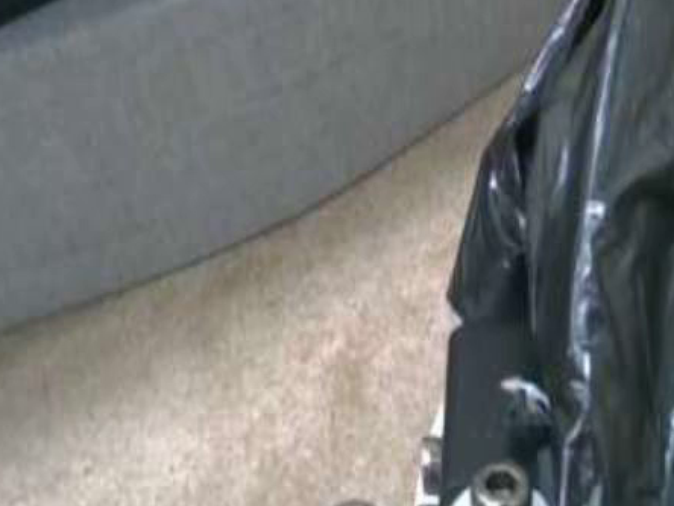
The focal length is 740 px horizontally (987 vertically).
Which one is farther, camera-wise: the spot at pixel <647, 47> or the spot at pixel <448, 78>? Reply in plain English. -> The spot at pixel <448, 78> lies farther out.
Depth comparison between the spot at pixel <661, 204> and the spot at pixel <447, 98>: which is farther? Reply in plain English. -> That's the spot at pixel <447, 98>.
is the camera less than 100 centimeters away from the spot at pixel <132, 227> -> Yes.
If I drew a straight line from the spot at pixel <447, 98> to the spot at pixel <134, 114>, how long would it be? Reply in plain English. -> Somewhere around 25 centimeters.
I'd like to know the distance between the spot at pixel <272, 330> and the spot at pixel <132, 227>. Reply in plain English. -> approx 12 centimeters
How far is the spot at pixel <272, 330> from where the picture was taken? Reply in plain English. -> It's roughly 57 centimeters from the lens.
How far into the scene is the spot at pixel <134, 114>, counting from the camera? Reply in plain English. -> Somewhere near 53 centimeters.
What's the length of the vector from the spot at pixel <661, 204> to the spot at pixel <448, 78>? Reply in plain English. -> That's roughly 53 centimeters.
